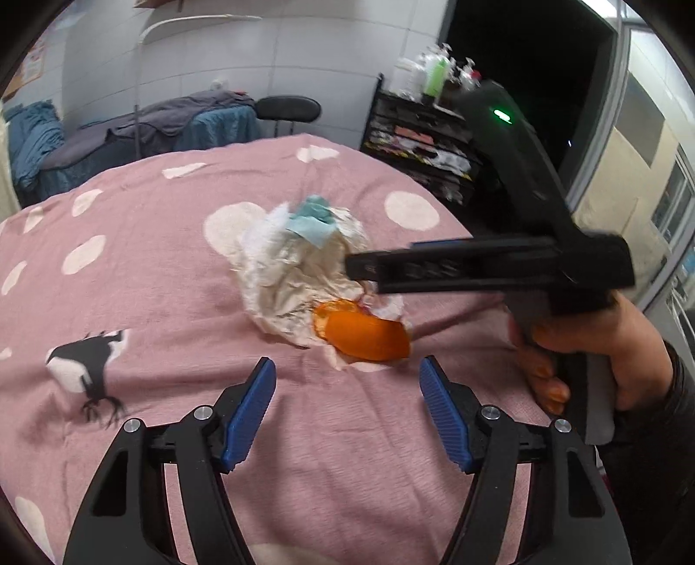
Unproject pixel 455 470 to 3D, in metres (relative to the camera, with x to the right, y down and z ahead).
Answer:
(0.050, 0.084, 0.098)

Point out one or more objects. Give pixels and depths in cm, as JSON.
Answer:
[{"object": "pink dotted blanket", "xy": [174, 305], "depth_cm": 16.4}, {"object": "orange scrap", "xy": [365, 334], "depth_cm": 16.3}, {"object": "teal tissue", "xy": [313, 222], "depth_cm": 20.9}]

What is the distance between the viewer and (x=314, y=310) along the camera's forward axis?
0.691 feet

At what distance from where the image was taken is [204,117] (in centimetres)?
65.6

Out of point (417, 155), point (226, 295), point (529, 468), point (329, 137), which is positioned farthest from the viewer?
point (329, 137)

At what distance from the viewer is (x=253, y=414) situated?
8.4 cm

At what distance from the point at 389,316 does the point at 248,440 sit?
0.497 ft

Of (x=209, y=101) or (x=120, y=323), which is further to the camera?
(x=209, y=101)

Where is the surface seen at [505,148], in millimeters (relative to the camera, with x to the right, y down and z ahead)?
(69, -63, 90)

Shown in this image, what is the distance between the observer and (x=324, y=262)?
0.22 metres

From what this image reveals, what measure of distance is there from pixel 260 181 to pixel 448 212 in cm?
23.7

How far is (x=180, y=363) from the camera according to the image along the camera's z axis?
12.0 centimetres

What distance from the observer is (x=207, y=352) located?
5.41 inches

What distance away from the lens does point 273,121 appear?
1052mm

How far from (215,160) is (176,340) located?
0.30 m

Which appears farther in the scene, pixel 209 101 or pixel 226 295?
pixel 209 101

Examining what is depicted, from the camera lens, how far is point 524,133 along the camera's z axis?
81 mm

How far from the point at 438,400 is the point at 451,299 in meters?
0.12
